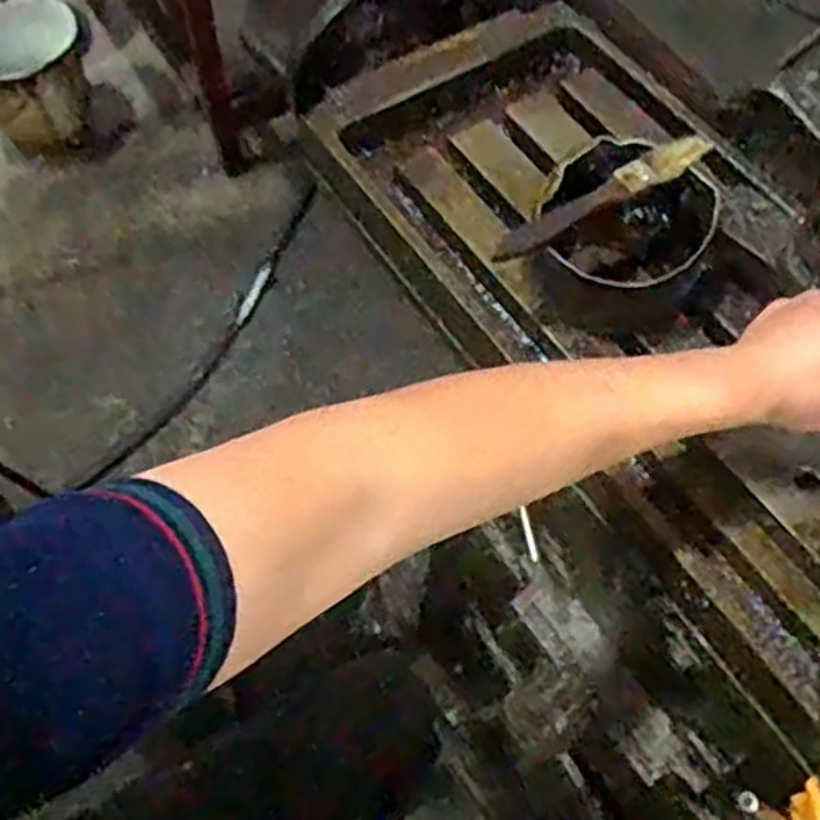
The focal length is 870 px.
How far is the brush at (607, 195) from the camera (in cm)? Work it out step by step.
Edge pixels: (492, 253), (709, 141)
Physical span across the view ≈ 14.1 cm
Span in the image = √((709 - 492)² + (253 - 141)²) = 244 px
Distance from the camera = focal length · physical span / span in the image = 870 · 14.1 / 244 = 50.3 cm
